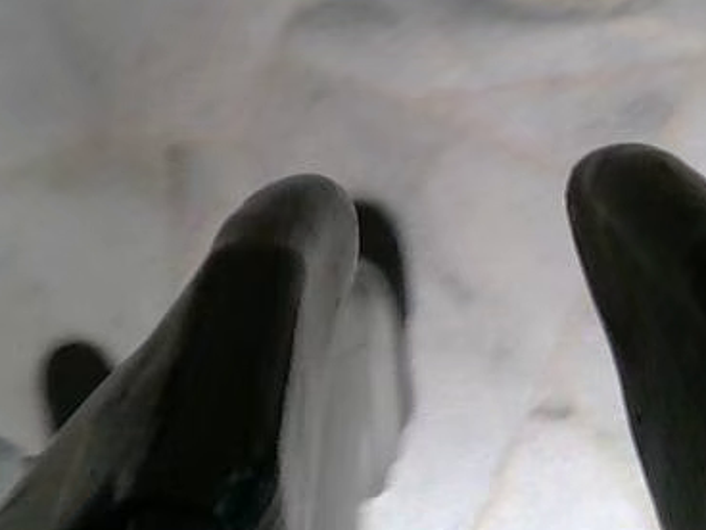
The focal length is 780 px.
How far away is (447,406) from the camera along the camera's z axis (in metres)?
0.643

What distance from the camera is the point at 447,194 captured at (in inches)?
24.63

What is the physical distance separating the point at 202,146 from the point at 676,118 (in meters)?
0.390

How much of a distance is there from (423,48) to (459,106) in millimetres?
56

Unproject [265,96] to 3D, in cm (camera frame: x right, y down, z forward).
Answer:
(-7.3, -14.2, 63.9)

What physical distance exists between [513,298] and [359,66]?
227 mm

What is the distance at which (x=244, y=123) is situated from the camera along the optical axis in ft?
2.114

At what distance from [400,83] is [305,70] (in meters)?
0.080

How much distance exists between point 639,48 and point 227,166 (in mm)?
351

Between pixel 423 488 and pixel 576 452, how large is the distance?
0.420ft

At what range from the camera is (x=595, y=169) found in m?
0.098

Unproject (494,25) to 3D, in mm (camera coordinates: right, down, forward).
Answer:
(114, -193, 604)

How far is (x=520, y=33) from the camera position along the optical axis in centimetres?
60.5

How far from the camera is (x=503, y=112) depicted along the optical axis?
611 millimetres

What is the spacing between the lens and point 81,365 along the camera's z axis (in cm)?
69.3

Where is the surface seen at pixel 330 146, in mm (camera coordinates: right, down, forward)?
(-18, -99, 635)

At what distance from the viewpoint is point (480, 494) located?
649 mm

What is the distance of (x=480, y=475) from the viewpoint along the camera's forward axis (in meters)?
0.647
